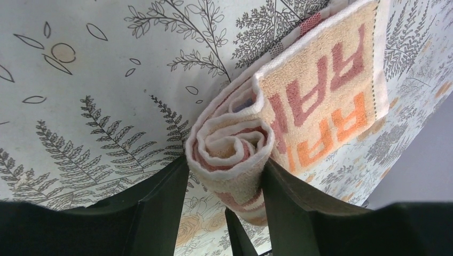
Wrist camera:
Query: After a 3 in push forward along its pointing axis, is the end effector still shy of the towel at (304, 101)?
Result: no
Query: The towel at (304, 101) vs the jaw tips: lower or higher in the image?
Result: higher
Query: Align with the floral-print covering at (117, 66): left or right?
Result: left
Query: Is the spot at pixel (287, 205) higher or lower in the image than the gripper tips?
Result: lower
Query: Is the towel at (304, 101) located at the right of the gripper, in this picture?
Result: yes
